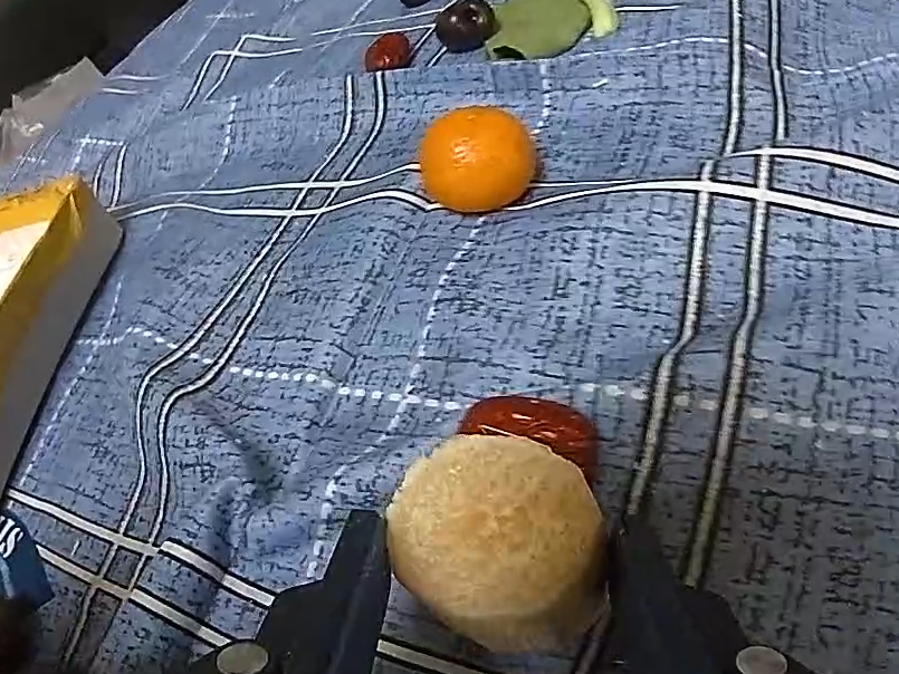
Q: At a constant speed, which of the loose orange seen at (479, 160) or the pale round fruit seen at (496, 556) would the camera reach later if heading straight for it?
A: the loose orange
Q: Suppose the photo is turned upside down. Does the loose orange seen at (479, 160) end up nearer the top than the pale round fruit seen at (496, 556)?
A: no
